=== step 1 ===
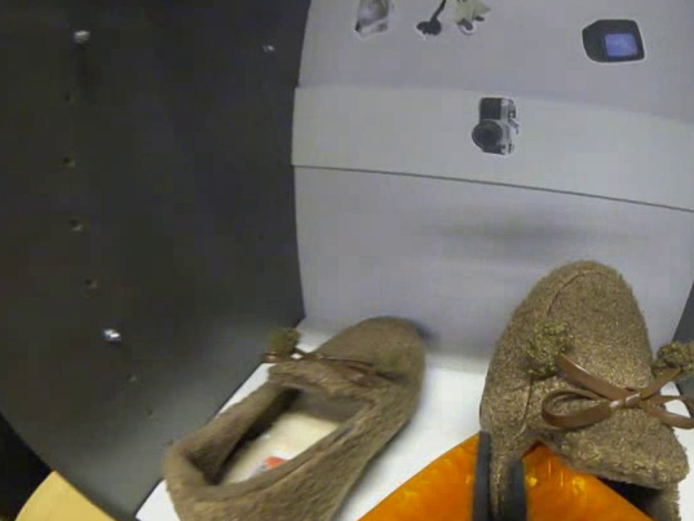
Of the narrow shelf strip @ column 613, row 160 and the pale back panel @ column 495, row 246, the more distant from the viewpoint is the pale back panel.
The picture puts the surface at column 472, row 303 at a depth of 32.9 cm.
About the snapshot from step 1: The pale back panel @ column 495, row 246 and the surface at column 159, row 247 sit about 23.4 cm from each other.
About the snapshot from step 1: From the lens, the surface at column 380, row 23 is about 28.2 cm away.
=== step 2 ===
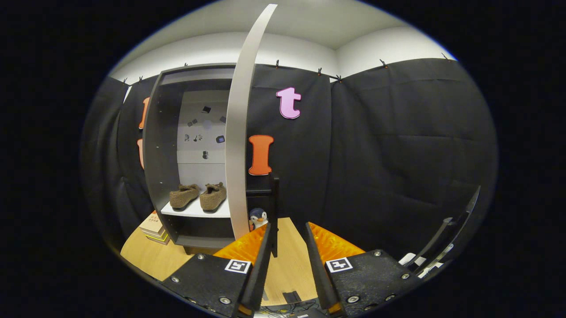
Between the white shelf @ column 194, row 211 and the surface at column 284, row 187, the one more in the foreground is the white shelf @ column 194, row 211.
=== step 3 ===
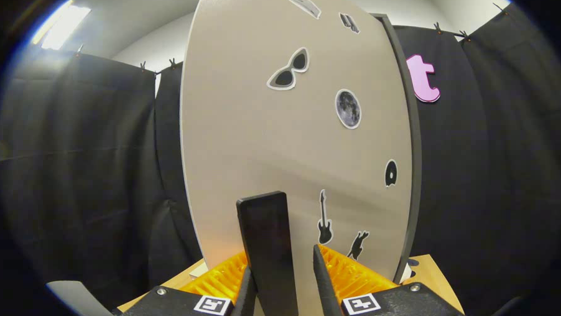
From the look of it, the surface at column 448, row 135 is 68.0 cm from the camera.
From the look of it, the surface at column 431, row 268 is 56.6 cm from the camera.
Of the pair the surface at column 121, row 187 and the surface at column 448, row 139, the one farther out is the surface at column 121, row 187.
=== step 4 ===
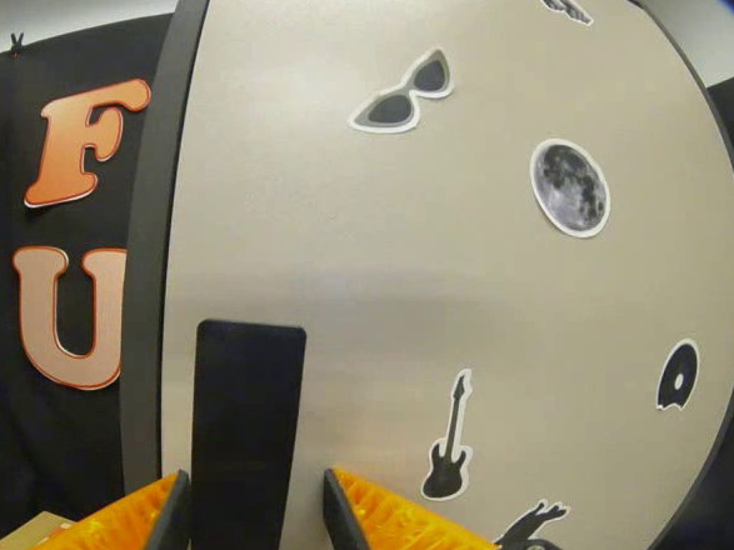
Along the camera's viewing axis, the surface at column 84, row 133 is 59.4 cm out.
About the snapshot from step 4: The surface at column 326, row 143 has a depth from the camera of 15.5 cm.
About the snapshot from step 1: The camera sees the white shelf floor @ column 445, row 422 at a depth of 27.1 cm.
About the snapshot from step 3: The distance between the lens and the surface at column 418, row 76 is 71.0 cm.
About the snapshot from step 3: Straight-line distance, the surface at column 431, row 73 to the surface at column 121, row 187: 166.1 cm.
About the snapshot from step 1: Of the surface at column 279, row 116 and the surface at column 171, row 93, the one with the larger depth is the surface at column 279, row 116.
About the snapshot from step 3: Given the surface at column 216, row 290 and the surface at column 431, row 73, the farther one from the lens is the surface at column 431, row 73.
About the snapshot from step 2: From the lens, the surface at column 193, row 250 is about 50.0 cm away.
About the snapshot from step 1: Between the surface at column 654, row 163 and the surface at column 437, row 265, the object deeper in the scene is the surface at column 437, row 265.
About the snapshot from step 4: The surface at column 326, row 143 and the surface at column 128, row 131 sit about 64.4 cm from each other.
